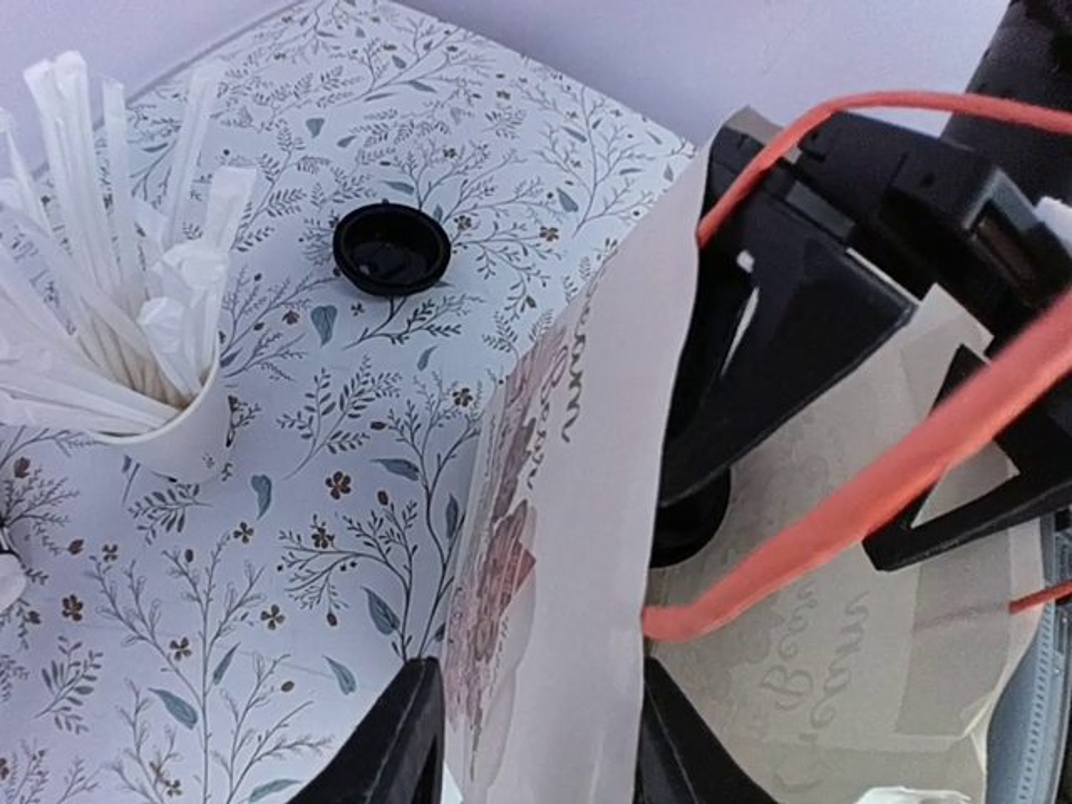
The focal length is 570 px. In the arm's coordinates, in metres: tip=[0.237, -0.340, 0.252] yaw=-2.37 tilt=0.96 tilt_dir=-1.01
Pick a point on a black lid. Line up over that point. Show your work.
Black lid: pixel (392, 250)
Going straight down, the gripper lands at: (515, 681)
Gap right in the image ≈ -0.043 m
Gap up in the image ≈ 0.300 m
Image right, in the arm's axes = (cos(yaw), sin(yaw)) = (cos(-2.37), sin(-2.37)) = (-0.717, -0.697)
Image up, in the arm's axes = (-sin(yaw), cos(yaw)) = (0.697, -0.717)
Move = gap right * image right + gap up * image up = -0.043 * (-0.717, -0.697) + 0.300 * (0.697, -0.717) = (0.240, -0.185) m
Target = tip + move = (0.237, -0.340) + (0.240, -0.185) = (0.477, -0.525) m
Length of the move = sqrt(0.240^2 + (-0.185)^2) = 0.303 m
Already lined up (within 0.02 m)? 0.303 >= 0.02, so no
